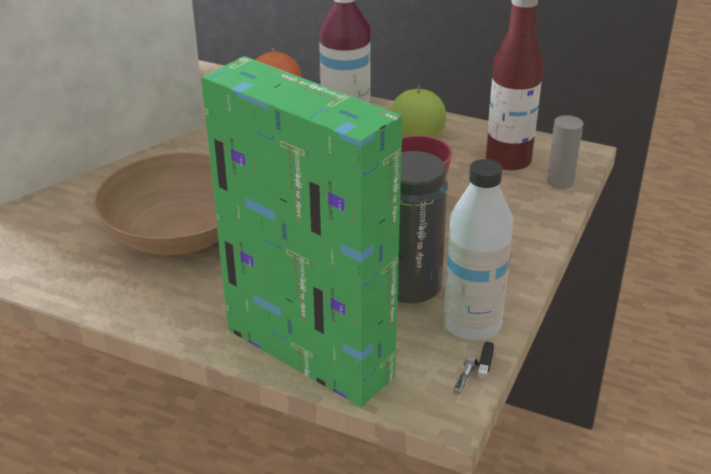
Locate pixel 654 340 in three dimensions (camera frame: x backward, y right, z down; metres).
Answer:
(-2.221, 0.678, 0.234)

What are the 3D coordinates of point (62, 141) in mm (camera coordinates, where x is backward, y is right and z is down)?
(-1212, -362, -119)

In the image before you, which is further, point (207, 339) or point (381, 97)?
point (381, 97)

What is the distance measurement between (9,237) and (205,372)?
334mm

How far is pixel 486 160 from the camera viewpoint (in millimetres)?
917

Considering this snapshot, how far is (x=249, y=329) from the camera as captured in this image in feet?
3.207

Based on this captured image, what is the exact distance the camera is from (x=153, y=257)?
1.107 m

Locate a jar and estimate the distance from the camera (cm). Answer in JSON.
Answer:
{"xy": [421, 227], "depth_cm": 97.5}

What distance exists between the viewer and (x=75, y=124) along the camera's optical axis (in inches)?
47.79

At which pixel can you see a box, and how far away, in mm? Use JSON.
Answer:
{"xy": [307, 223], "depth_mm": 837}

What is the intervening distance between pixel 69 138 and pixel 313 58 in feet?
2.197

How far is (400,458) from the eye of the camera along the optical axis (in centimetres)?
194.1

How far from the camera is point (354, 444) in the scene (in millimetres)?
1972

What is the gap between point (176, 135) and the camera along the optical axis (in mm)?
1325

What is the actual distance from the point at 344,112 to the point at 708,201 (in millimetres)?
2127

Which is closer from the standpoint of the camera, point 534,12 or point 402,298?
point 402,298

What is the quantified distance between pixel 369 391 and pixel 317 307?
0.322 feet

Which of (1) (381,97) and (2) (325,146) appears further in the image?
(1) (381,97)

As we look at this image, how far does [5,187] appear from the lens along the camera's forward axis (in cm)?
118.8
